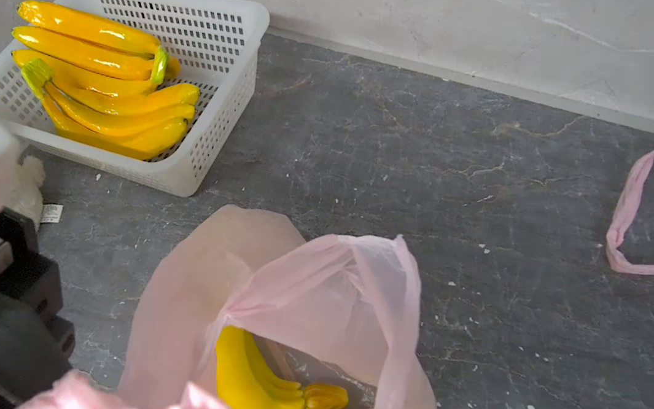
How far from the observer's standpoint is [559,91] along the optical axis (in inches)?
22.16

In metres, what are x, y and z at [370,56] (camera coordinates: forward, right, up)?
(0.616, 0.057, 0.195)

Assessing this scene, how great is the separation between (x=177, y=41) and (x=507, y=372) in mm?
567

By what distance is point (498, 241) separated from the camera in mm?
451

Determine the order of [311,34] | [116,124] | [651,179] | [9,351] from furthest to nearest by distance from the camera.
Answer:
[311,34], [116,124], [651,179], [9,351]

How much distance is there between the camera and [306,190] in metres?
0.50

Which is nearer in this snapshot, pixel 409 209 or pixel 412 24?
pixel 409 209

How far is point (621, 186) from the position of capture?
47.5cm

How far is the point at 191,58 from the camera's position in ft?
1.98

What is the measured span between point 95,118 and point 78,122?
0.068 feet

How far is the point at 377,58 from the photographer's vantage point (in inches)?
24.12

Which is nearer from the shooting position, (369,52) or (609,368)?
(609,368)

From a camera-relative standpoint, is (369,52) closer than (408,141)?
No

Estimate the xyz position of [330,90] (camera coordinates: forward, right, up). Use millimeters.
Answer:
(587, 0, 145)

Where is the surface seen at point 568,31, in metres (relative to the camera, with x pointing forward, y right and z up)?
(0.512, 0.267, 0.179)

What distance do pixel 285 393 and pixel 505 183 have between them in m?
0.32

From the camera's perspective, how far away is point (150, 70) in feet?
1.80

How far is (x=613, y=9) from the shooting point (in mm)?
480

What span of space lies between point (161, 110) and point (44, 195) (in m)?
0.20

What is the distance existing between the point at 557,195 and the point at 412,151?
0.524 feet

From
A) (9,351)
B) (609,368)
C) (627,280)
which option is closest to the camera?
(9,351)

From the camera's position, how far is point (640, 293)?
1.359ft

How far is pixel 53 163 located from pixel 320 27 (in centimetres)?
43.6
